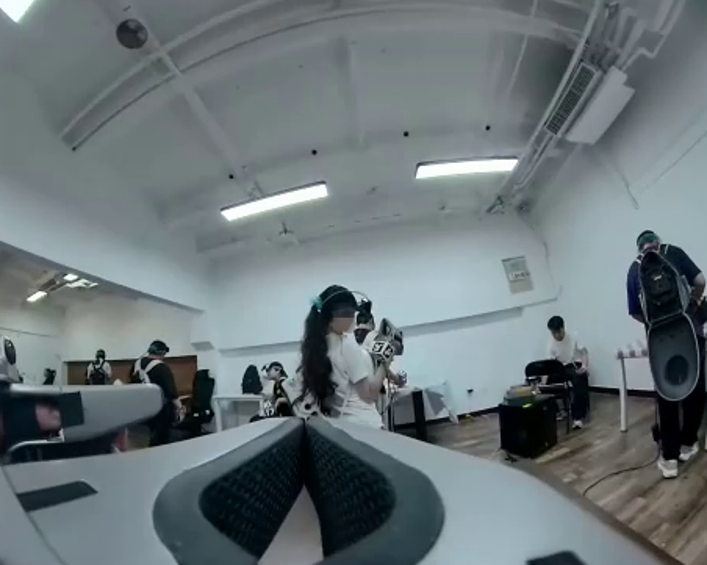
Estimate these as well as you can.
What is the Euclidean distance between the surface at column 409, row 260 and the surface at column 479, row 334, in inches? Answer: 65 inches
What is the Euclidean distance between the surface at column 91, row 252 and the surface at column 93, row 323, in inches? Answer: 182 inches
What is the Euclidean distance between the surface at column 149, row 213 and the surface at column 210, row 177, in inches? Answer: 45 inches
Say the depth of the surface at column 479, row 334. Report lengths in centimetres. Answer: 368 centimetres
